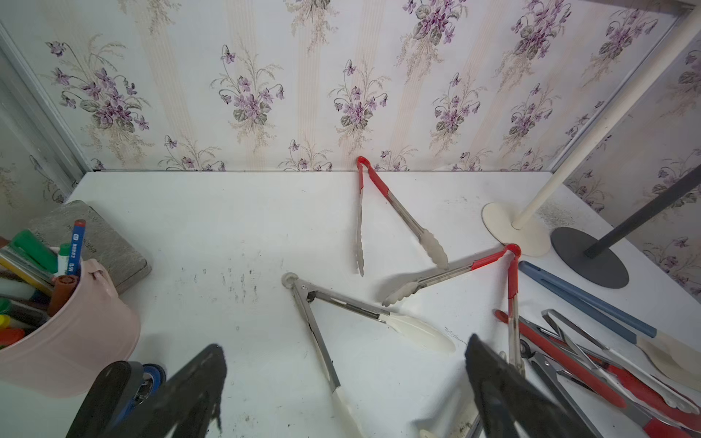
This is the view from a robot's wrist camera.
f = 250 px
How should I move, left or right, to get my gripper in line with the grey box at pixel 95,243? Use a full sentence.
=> Measured against the claw, the grey box at pixel 95,243 lies left.
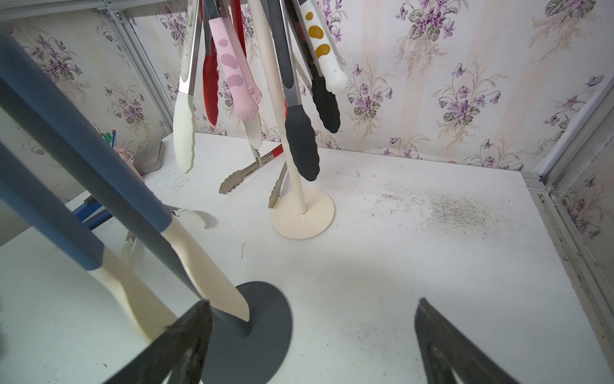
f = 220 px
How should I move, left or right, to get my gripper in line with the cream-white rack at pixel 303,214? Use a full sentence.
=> Measured against the claw, the cream-white rack at pixel 303,214 lies left.
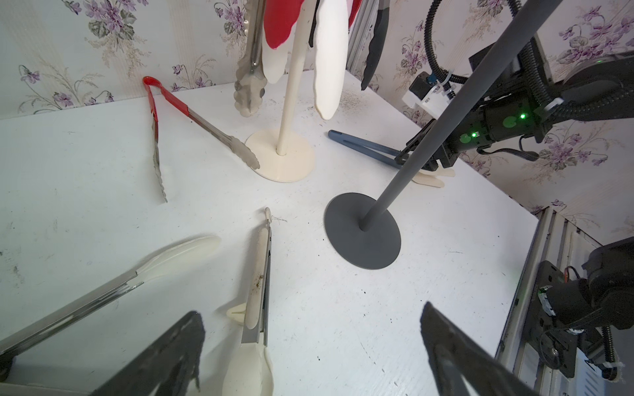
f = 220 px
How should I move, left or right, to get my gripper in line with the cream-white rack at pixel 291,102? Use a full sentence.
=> Measured against the claw, the cream-white rack at pixel 291,102 lies left.
